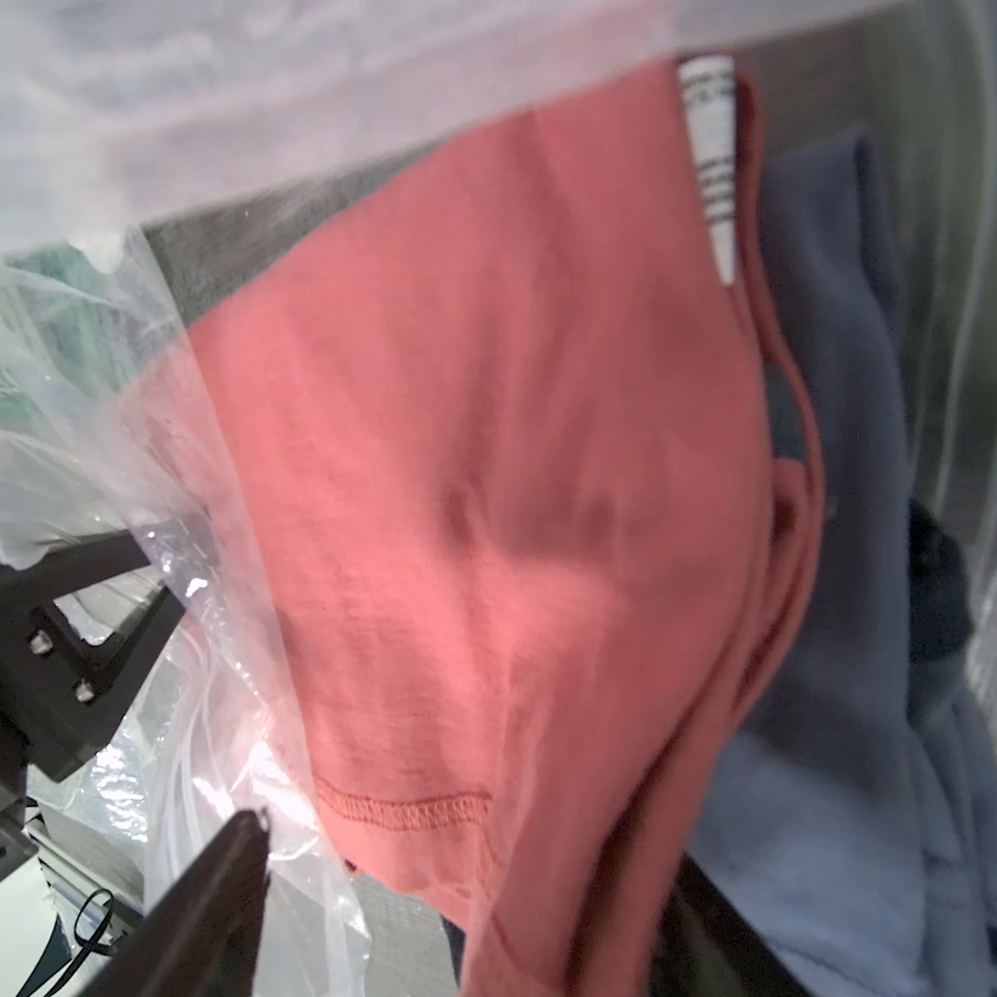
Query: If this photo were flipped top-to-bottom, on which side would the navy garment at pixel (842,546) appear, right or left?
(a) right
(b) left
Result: a
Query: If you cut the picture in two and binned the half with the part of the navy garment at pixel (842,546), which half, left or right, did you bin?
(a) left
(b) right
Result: b
